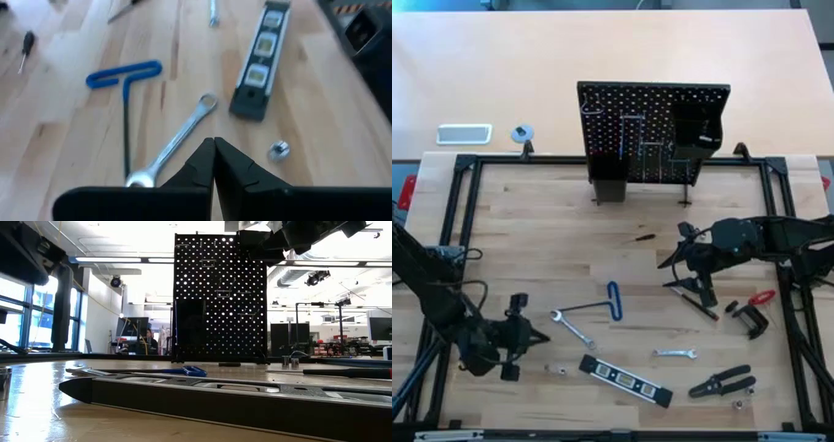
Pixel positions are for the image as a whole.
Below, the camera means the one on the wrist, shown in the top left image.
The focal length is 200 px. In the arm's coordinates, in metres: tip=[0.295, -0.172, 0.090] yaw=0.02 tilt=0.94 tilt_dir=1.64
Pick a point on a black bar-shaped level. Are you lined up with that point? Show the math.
Black bar-shaped level: pixel (258, 59)
Spot straight below the gripper: (215, 188)
Offset right in the image ≈ 0.064 m
Offset up in the image ≈ 0.153 m
Image right, in the arm's axes = (cos(yaw), sin(yaw)) = (cos(0.02), sin(0.02)) = (1.000, 0.020)
Image up, in the arm's axes = (-sin(yaw), cos(yaw)) = (-0.020, 1.000)
Move = offset right × image right + offset up × image up = 0.064 × (1.000, 0.020) + 0.153 × (-0.020, 1.000) = (0.061, 0.154) m
Goal = tip + move = (0.295, -0.172) + (0.061, 0.154) = (0.356, -0.018) m
Distance to move = √(0.061² + 0.154²) = 0.166 m
Lined up (within 0.02 m)? 0.166 ≥ 0.02, so no
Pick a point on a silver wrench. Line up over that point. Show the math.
Silver wrench: pixel (177, 138)
Spot straight below the gripper: (215, 188)
Offset right in the image ≈ -0.037 m
Offset up in the image ≈ 0.051 m
Image right, in the arm's axes = (cos(yaw), sin(yaw)) = (cos(0.02), sin(0.02)) = (1.000, 0.020)
Image up, in the arm's axes = (-sin(yaw), cos(yaw)) = (-0.020, 1.000)
Move = offset right × image right + offset up × image up = -0.037 × (1.000, 0.020) + 0.051 × (-0.020, 1.000) = (-0.038, 0.050) m
Goal = tip + move = (0.295, -0.172) + (-0.038, 0.050) = (0.257, -0.122) m
Distance to move = √((-0.038)² + 0.050²) = 0.063 m
Lined up before the move (within 0.02 m)? 0.063 ≥ 0.02, so no
